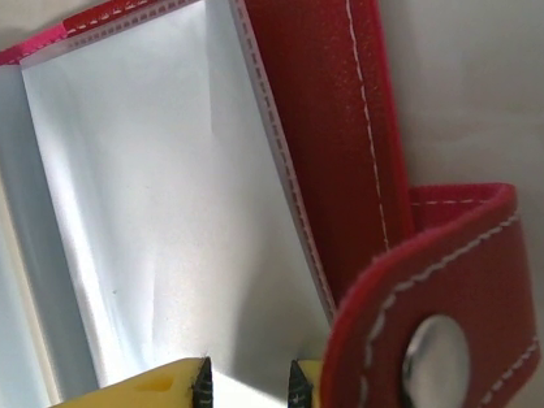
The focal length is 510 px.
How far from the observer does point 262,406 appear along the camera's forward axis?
0.318 feet

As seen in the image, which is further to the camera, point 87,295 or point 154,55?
point 87,295

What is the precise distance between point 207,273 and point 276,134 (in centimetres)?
2.9

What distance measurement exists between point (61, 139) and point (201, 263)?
0.127 feet

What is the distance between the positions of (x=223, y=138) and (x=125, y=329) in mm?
48

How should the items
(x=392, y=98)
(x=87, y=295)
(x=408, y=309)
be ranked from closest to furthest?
(x=408, y=309) < (x=392, y=98) < (x=87, y=295)

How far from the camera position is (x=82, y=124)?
98 mm

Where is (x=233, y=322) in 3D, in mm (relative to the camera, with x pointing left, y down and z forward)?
(7, 22, 94)

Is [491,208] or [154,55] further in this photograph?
[154,55]

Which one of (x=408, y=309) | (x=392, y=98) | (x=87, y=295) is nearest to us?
(x=408, y=309)

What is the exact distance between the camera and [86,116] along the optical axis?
97 millimetres

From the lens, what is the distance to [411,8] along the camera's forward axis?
75 mm

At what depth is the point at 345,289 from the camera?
0.086 m

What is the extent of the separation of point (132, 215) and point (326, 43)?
0.048 meters

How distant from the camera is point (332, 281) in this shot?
87 millimetres

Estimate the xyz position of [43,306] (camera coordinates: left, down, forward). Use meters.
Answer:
(0.050, 0.022, 0.110)

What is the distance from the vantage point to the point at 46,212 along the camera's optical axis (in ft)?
0.360

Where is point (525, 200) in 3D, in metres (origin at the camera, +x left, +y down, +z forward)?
(-0.036, 0.000, 0.074)

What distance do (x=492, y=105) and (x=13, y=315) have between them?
10.5cm

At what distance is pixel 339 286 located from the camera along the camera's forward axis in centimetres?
8.6

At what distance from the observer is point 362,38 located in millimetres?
76

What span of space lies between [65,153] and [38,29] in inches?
1.17
